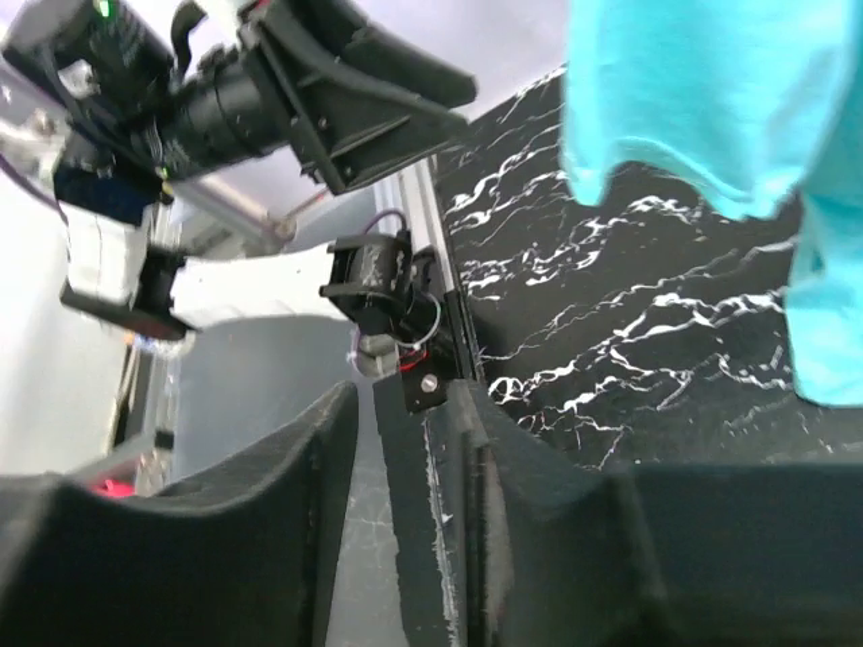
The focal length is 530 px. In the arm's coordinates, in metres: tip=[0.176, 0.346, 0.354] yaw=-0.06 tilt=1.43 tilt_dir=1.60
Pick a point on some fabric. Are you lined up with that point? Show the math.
Fabric: at (735, 95)
Going straight down, the gripper lands at: (656, 538)
Error right in the picture ≈ 0.109 m
Error up in the picture ≈ 0.107 m
Picture right, in the arm's axes = (cos(yaw), sin(yaw)) = (cos(-0.06), sin(-0.06)) = (0.998, -0.060)
Picture up, in the arm's axes = (-sin(yaw), cos(yaw)) = (0.060, 0.998)
Move = error right × picture right + error up × picture up = 0.109 × (0.998, -0.060) + 0.107 × (0.060, 0.998) = (0.115, 0.100) m
Goal = tip + move = (0.176, 0.346) + (0.115, 0.100) = (0.291, 0.446) m
Length of the move = √(0.115² + 0.100²) = 0.152 m
Lined up (within 0.02 m)? 0.152 ≥ 0.02, so no
